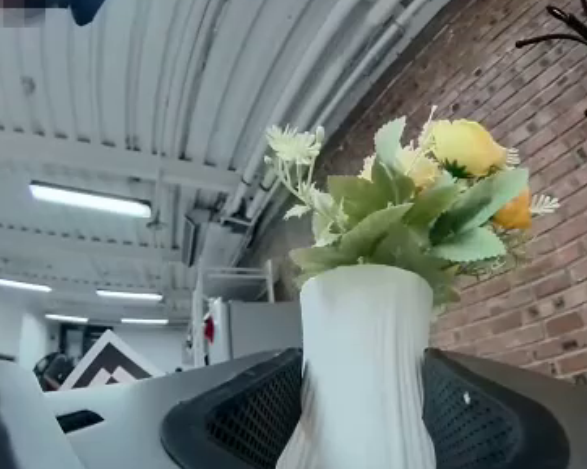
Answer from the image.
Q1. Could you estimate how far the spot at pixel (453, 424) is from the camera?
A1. 56mm

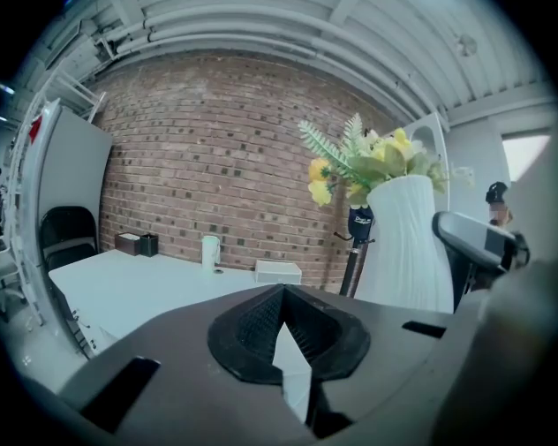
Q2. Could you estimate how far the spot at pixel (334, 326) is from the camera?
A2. 56mm

